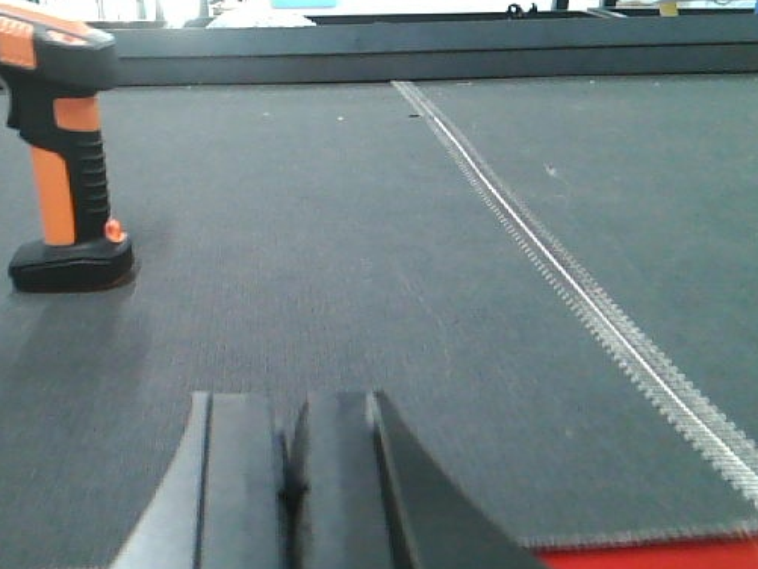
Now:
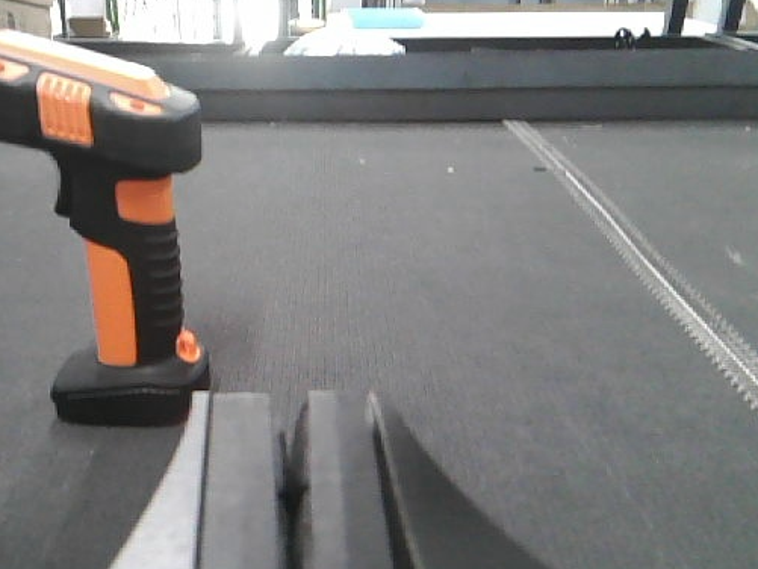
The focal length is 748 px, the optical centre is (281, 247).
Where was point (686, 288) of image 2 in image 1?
[509, 193]
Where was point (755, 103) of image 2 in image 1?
[601, 61]
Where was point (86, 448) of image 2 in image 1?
[39, 305]
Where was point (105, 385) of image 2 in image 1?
[50, 259]
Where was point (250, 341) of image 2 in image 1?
[165, 239]
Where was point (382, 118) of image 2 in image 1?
[287, 81]
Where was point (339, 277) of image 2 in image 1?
[240, 196]
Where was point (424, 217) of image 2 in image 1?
[314, 153]
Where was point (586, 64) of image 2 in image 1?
[459, 30]
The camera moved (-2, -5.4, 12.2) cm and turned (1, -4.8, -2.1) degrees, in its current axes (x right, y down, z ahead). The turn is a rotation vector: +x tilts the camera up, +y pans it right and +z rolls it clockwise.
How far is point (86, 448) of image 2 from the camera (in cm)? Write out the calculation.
Same point in image 1: (39, 305)
Lens distortion: small
Without the rotation = (39, 305) rotated by (-1, 4.8, 2.1) degrees = (104, 309)
Shift in y = 309 - 448 = -139 px
Pixels from centre = 309 - 247 = 62 px
Depth = (focal length * move down - pixels from centre * move ahead) / shift = (748 * (-5.4) - 62 * 12.2) / (-139) = (-4039.2 - 756.4) / (-139) = -4795.6 / (-139) = 34.5 cm
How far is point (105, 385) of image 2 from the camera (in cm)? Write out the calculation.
Same point in image 1: (50, 259)
Lens distortion: small
Without the rotation = (50, 259) rotated by (-1, 4.8, 2.1) degrees = (116, 265)
Shift in y = 265 - 385 = -120 px
Pixels from centre = 265 - 247 = 18 px
Depth = (focal length * move down - pixels from centre * move ahead) / shift = (748 * (-5.4) - 18 * 12.2) / (-120) = (-4039.2 - 219.6) / (-120) = -4258.8 / (-120) = 35.5 cm
